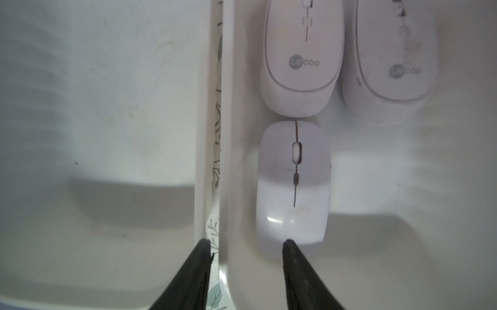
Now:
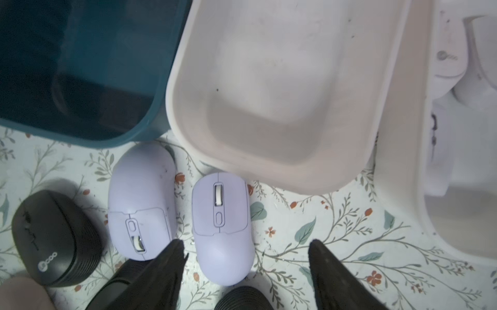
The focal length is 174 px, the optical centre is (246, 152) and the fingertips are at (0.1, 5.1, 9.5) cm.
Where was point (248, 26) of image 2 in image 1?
[87, 73]
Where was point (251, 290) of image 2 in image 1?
out of view
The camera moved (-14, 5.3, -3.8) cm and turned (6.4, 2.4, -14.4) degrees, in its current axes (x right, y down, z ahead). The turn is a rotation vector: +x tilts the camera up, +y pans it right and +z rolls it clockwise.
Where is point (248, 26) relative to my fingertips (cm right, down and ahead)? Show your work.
In image 1: (87, 73)
Lens distortion: small
Corrected for the turn = (87, 73) rotated by (-6.4, -2.4, 14.4) degrees = (105, 56)
Parallax in x = 105 - 248 = -143 px
Pixels from centre = 105 - 246 = -141 px
Depth = (focal length × move right - pixels from centre × move ahead) / parallax = (174 × (-14) - (-141) × (-3.8)) / (-143) = (-2436 - 535.8) / (-143) = -2971.8 / (-143) = 20.8 cm
Right of the camera ≈ 0.3 cm
Down from the camera ≈ -14.0 cm
Offset = (right, down, depth) - fingertips = (0.3, -14.0, 20.8) - (0.1, 5.1, 9.5) = (0.2, -19.1, 11.3) cm
Between the fingers? no
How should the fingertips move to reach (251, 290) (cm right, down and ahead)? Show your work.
In image 1: out of view, so can't triangulate
Estimated depth ≈ 18.5 cm
Right of the camera ≈ 0.6 cm
Down from the camera ≈ 13.7 cm
Offset = (right, down, depth) - fingertips = (0.6, 13.7, 18.5) - (0.1, 5.1, 9.5) = (0.5, 8.6, 9.0) cm
Between the fingers? no
